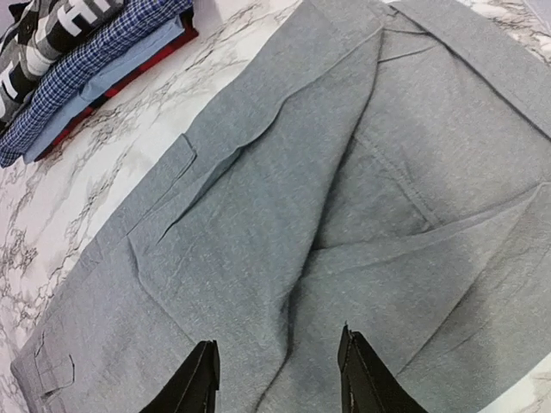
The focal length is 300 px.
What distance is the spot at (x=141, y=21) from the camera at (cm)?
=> 19.0 cm.
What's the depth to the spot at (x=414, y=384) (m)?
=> 0.127 m.
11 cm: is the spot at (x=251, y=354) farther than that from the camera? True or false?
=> True.
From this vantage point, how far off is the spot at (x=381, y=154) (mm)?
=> 163 mm.
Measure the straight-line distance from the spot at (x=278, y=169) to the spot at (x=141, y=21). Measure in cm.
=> 16.4 cm.
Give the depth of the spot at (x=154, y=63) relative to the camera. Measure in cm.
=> 25.2 cm.
